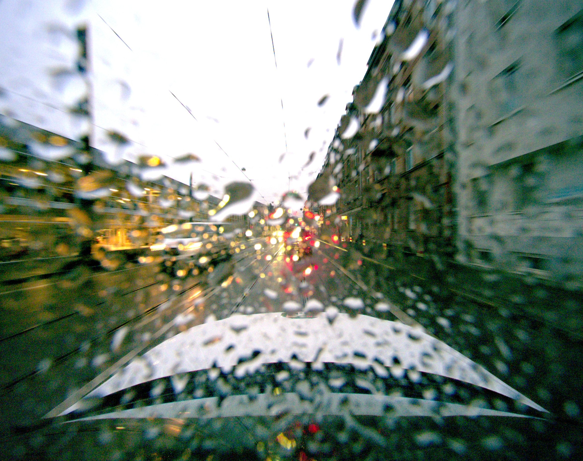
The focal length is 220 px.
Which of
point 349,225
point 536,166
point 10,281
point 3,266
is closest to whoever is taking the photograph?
point 536,166

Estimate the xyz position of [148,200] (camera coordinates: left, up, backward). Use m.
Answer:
(13.10, 2.49, -19.41)

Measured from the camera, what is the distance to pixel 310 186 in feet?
115

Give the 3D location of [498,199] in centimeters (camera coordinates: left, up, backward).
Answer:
(-687, 100, -739)

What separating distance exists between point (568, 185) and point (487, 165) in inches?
77.4

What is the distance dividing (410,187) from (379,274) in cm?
599

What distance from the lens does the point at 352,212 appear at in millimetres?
25986

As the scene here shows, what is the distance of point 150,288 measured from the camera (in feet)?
27.4

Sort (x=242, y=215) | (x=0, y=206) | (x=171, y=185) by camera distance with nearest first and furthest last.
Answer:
(x=0, y=206), (x=171, y=185), (x=242, y=215)

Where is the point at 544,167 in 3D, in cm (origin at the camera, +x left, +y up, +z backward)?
(-685, 168, -599)

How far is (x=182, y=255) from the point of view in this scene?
8.88 m

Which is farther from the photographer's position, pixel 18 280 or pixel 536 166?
pixel 18 280

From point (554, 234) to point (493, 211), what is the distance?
1.91 metres

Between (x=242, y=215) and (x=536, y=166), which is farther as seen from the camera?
(x=242, y=215)

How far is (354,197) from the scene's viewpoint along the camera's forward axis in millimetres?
24839

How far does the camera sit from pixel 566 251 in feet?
18.3

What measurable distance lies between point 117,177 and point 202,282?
1521 centimetres

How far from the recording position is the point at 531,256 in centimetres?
656

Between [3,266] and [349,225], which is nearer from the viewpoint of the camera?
[3,266]

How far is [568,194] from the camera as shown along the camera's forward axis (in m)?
5.50

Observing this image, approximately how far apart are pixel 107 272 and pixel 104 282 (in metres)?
0.46

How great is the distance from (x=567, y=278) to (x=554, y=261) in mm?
479

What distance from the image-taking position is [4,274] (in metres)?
7.72
